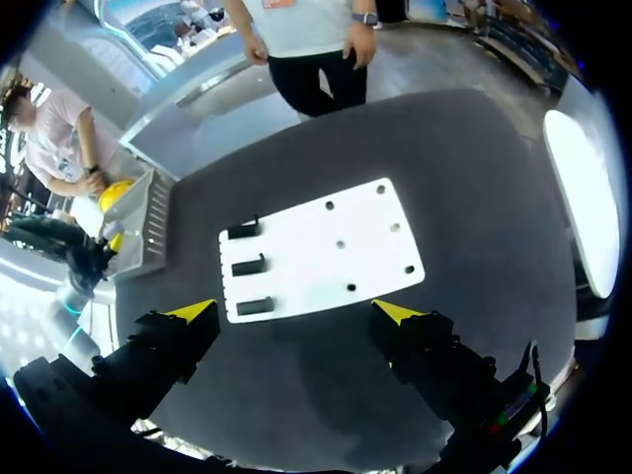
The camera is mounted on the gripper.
Operator: If I'm looking through this camera, how far away is the white board @ <326, 248>? A rough figure will do.
Robot: 11 inches
Operator: How far apart are the white board @ <326, 248> and the spot at pixel <319, 373> in real space, point to point? A rough figure will do.
Robot: 7 inches
Operator: What depth does the camera see the spot at pixel <319, 373> at? A rough figure will do.
Robot: 10 inches
Operator: Roughly how far is the spot at pixel <201, 101> from the spot at pixel <304, 134> in the actual scene? A rough figure will do.
Robot: 95 inches
